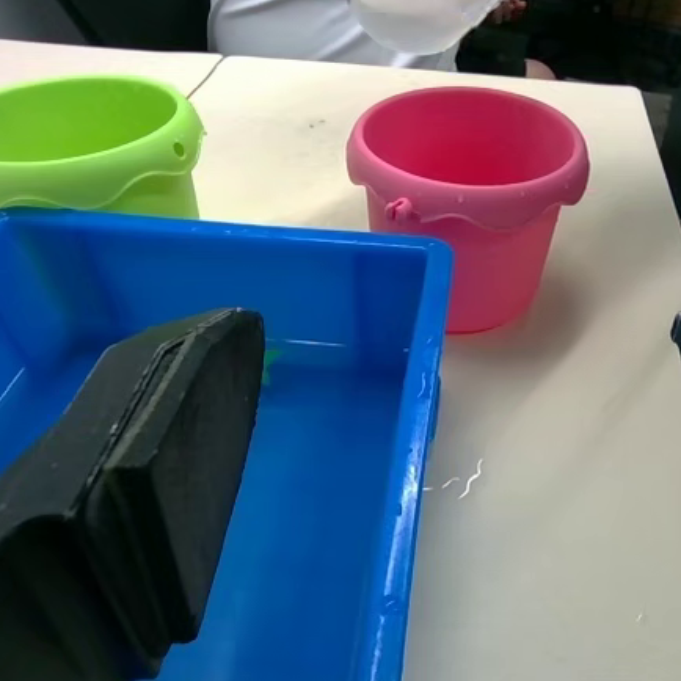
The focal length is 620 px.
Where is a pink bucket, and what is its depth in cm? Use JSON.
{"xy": [476, 168], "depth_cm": 34.1}
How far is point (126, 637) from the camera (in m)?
0.062
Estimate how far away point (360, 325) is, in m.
0.265
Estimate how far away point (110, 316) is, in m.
0.279
